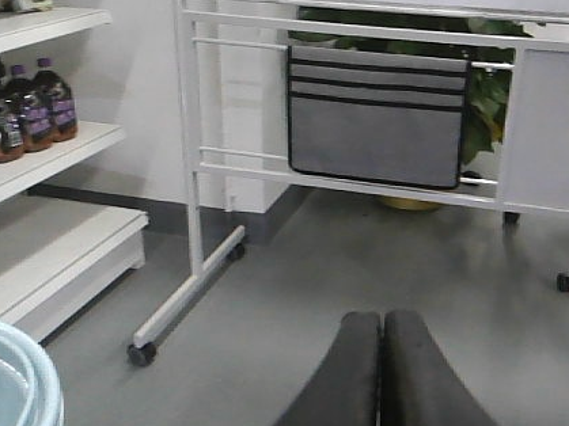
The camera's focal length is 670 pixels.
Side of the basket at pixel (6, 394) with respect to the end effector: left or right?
Left.
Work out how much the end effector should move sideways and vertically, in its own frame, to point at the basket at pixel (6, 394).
Left: 19.4 cm / down: 15.5 cm.
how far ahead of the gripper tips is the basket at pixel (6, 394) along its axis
19.4 cm.
